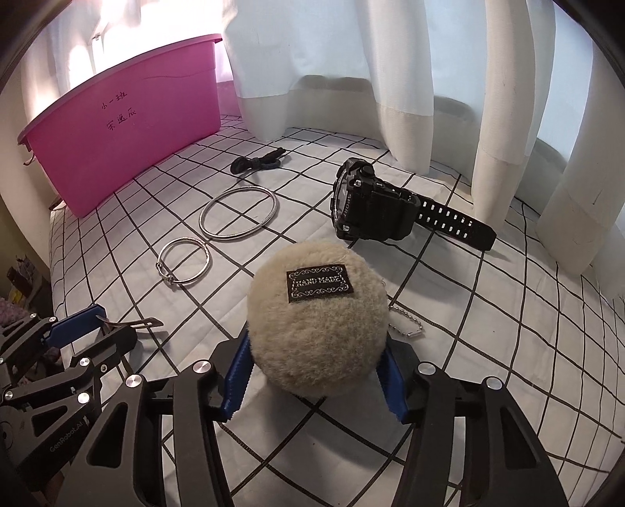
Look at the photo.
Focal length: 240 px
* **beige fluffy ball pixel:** (312,312)
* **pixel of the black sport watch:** (367,203)
